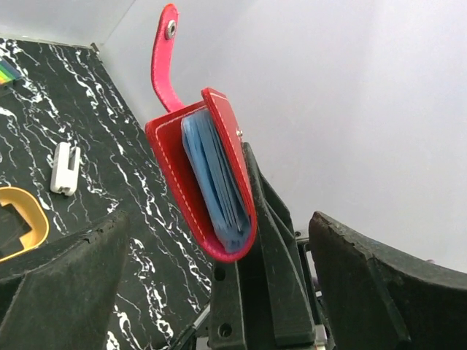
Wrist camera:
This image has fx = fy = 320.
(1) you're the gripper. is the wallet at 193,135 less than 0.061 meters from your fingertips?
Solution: Yes.
